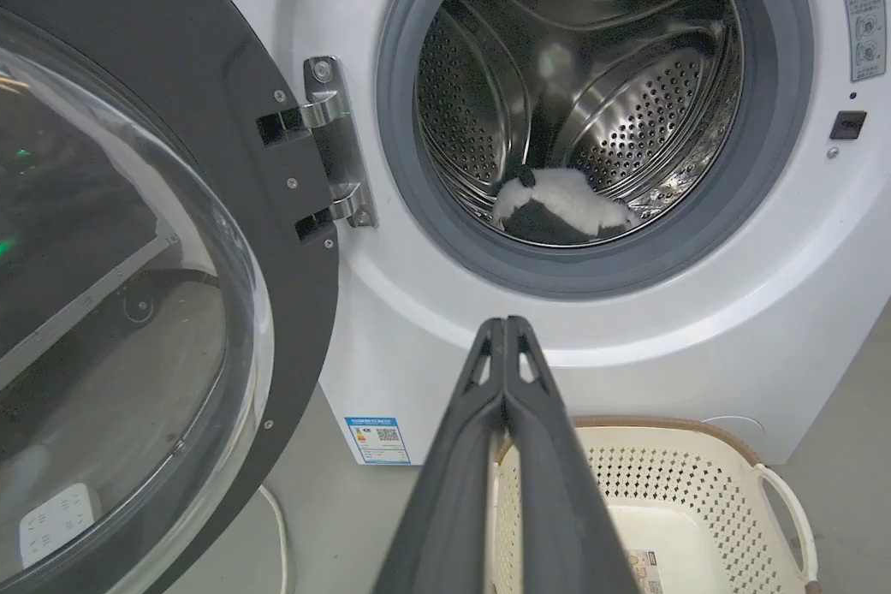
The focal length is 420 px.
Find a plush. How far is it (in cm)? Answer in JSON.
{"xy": [564, 205], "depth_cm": 52.0}
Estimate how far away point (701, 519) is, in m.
0.528
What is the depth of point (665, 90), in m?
0.645
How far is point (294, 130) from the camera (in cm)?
30.3
